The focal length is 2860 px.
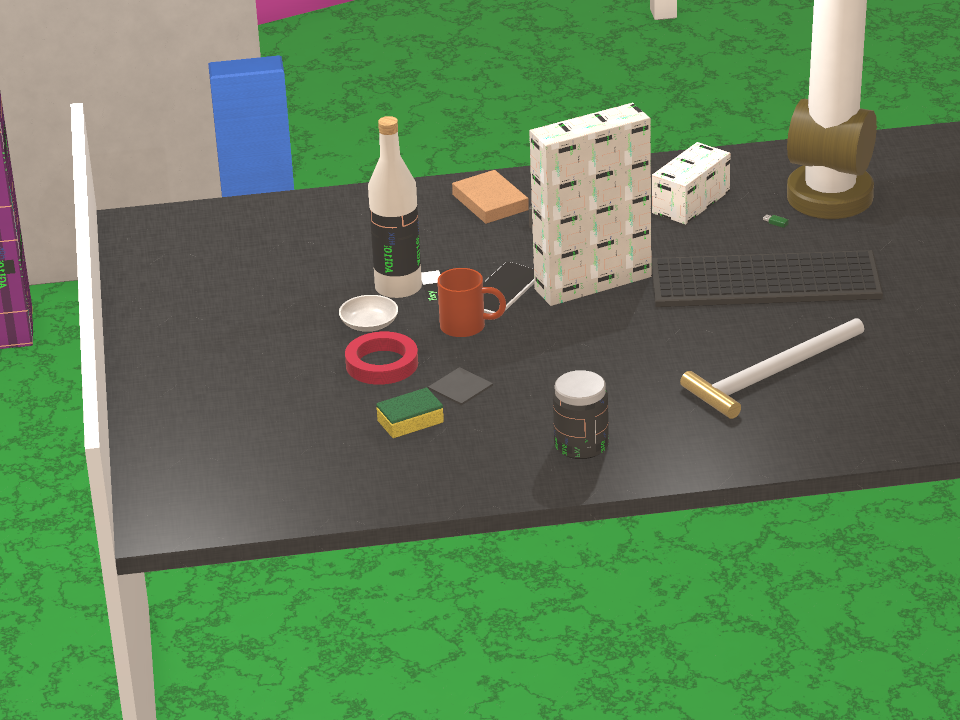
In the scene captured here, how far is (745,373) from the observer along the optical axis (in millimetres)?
4308

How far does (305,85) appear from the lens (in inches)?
276.82

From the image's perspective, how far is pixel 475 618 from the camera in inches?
207.21

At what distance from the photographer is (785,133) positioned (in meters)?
6.737

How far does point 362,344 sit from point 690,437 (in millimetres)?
550

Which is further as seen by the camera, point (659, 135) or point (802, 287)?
point (659, 135)

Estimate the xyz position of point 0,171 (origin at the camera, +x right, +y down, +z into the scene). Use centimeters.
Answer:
(-98.2, -38.6, 585.1)

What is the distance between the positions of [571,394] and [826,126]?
0.811m

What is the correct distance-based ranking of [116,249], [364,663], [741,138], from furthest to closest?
1. [741,138]
2. [364,663]
3. [116,249]

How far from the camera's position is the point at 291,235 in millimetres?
4747

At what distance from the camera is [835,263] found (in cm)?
458.1

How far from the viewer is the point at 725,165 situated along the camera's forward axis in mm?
4771

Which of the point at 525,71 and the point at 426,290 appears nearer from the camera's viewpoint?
the point at 426,290

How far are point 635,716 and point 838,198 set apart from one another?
39.21 inches

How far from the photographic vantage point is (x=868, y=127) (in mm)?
4684

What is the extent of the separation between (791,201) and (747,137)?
6.548 feet

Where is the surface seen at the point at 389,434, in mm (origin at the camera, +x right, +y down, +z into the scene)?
(-135, 111, 4251)

